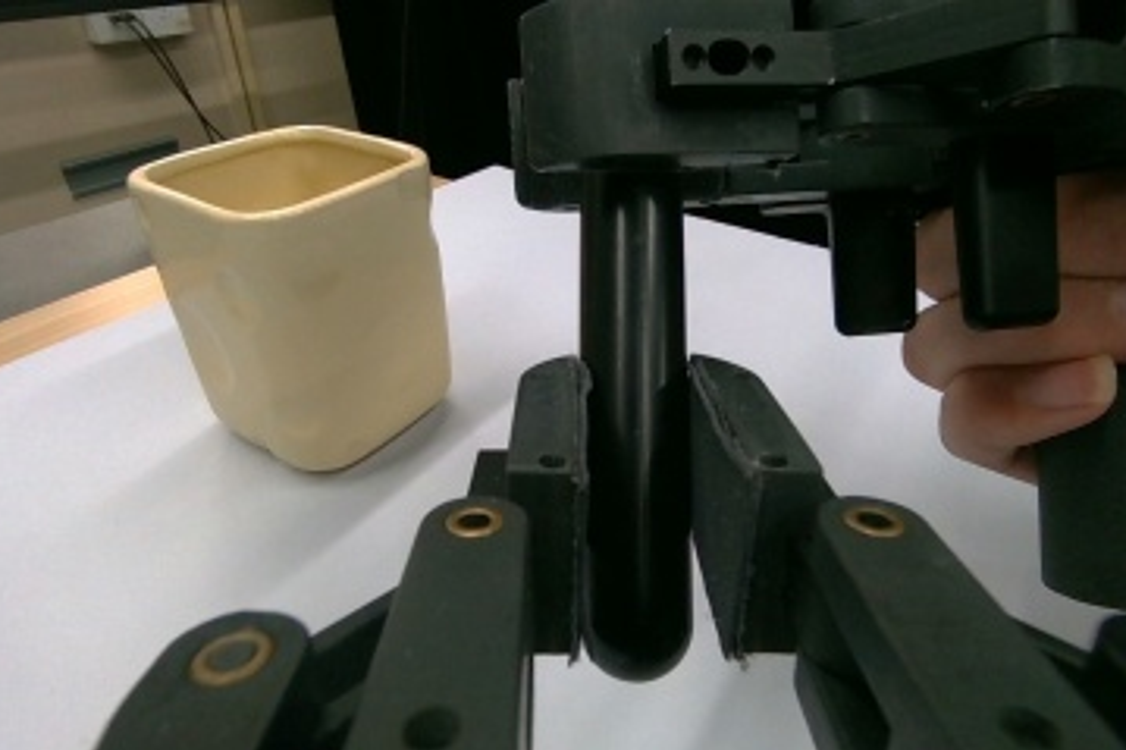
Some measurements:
If the hand sits mid-frame, which side of it, right or left, has more room to spare because of the cream square cup?
a: left b: right
Answer: b
Counting the cream square cup and the handle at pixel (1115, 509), how many lie further left in the image than the handle: one or none?
a: one b: none
Answer: a
With a depth crop keeping only points closer than some threshold, which of the cream square cup or the handle could be kept while the other is removed?
a: the handle b: the cream square cup
Answer: a
Moving at the same steady speed straight from the camera, which could the gripper reach last, the handle or the cream square cup?
a: the handle b: the cream square cup
Answer: b
Starting at the middle of the photo, does the path to the handle head away from or towards the left border?
a: towards b: away from
Answer: b
